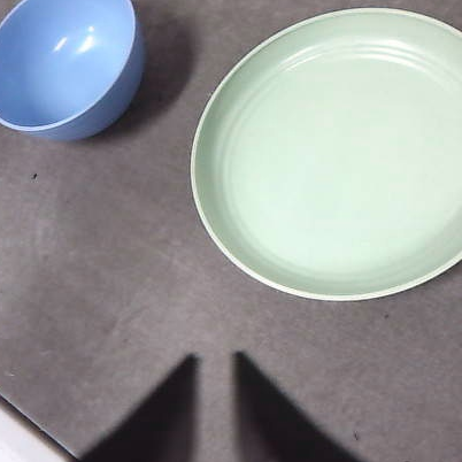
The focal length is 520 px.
**Question:** Which one is the hand closer to, the plate at [356, 153] or the bowl at [61, 58]?
**Answer:** the plate

